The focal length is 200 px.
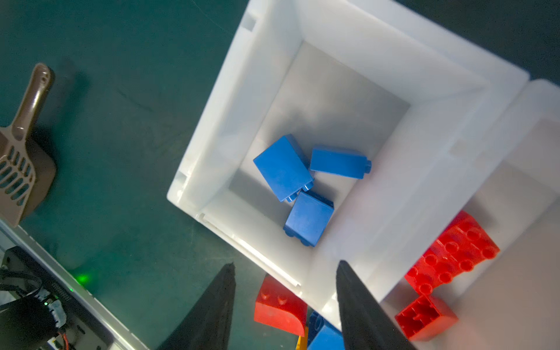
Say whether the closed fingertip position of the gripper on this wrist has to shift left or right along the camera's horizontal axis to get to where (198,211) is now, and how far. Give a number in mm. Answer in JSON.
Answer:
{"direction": "left", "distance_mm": 62}

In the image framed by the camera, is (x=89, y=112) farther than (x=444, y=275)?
Yes

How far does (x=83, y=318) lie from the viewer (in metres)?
0.268

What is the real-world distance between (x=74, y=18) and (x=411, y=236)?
35.1cm

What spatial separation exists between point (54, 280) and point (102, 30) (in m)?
0.316

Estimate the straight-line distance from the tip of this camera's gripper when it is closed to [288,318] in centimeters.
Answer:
11.1

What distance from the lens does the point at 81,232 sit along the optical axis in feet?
0.839

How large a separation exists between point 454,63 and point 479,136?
0.104 feet

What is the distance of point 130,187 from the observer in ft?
0.743

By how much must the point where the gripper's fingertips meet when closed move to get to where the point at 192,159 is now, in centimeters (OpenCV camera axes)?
(-4.9, -5.2, 1.6)

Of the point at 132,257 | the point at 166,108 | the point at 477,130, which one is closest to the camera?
the point at 477,130

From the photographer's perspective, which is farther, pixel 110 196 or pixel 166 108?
pixel 110 196

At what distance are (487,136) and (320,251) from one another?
127 millimetres

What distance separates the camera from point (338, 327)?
122mm

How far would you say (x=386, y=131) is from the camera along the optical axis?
0.521 ft

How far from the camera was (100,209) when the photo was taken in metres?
0.242

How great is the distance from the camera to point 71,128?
231 millimetres

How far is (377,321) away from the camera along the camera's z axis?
0.061 meters

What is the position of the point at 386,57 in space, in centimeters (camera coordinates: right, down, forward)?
(5.9, -5.5, 11.0)

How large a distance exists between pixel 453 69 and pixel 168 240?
279 millimetres

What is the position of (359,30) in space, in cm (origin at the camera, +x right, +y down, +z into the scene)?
(4.1, -6.3, 10.1)

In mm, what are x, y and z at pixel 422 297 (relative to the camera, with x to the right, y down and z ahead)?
(113, 101, 157)

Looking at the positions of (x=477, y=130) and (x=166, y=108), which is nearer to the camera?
(x=477, y=130)

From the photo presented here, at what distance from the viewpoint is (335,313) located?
119 mm

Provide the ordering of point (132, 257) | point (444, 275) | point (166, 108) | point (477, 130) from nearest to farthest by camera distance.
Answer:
1. point (477, 130)
2. point (444, 275)
3. point (166, 108)
4. point (132, 257)

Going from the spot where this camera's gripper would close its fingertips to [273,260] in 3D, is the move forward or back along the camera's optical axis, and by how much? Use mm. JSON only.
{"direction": "forward", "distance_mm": 60}

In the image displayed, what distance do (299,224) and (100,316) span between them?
1.045 feet
